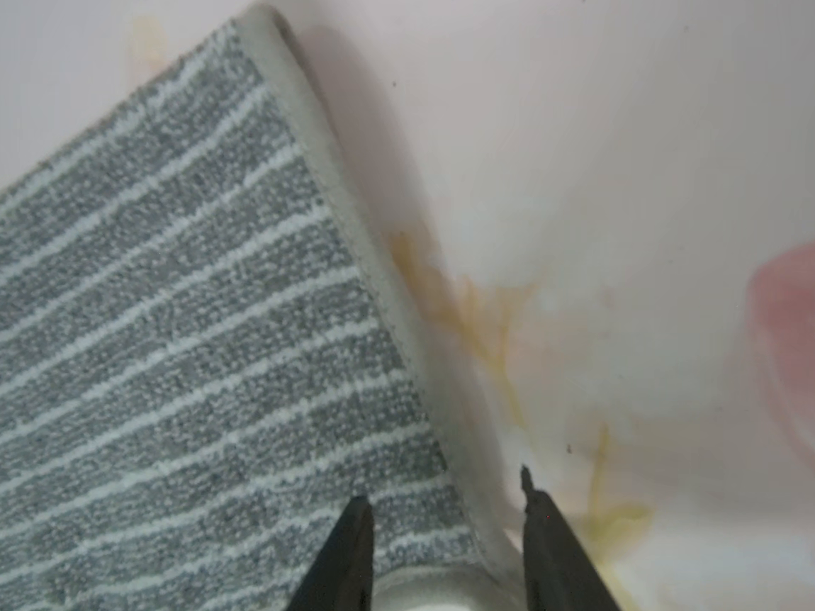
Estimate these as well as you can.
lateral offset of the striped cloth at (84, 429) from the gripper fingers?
Left by 10.0 centimeters
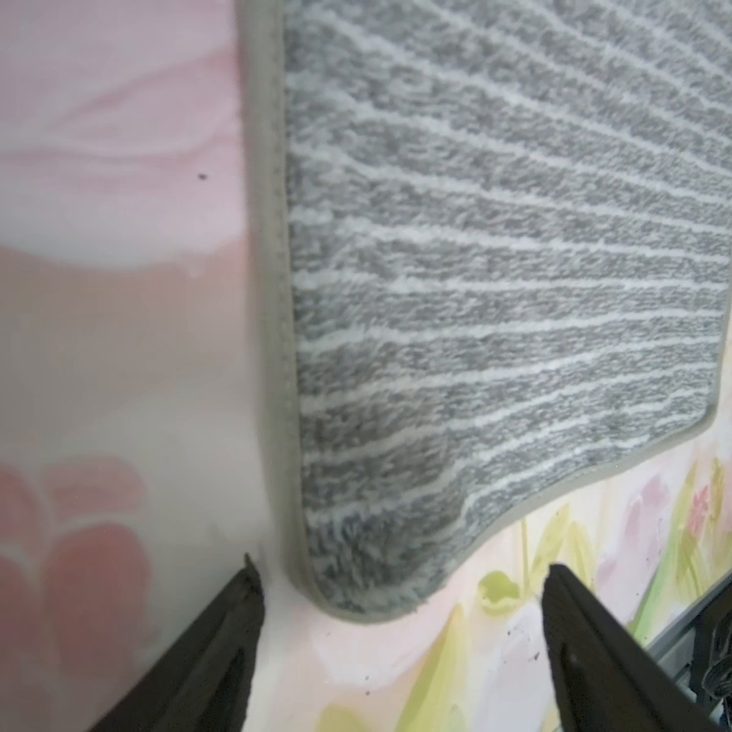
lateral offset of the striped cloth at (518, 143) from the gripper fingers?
Right by 3.2 centimeters
